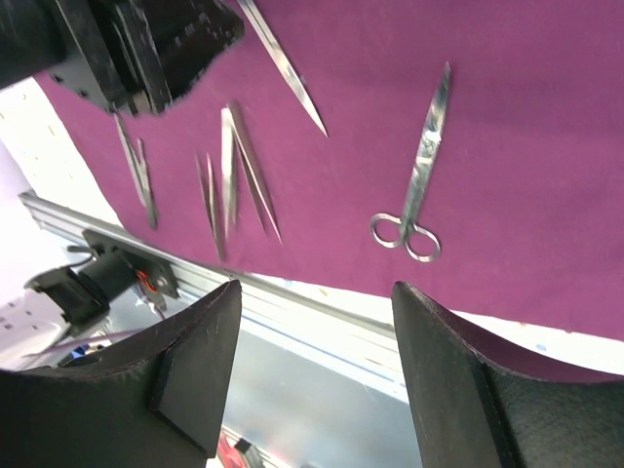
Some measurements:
the depth at the spot at 37,172, in centimetres? Roughly is fine. Answer: 59
what depth is the spot at 389,112 at
Use centimetres. Roughly is fine. Answer: 23
Which is nearer to us in this shot, the spot at 22,50 or the spot at 394,92? Answer: spot at 22,50
Can you estimate how far the spot at 389,112 is from the spot at 526,334, in centimetres? Roughly is fine. Answer: 18
What's the z-distance of the spot at 29,47 from the camera, in centimetres? Roughly is fine. Answer: 14
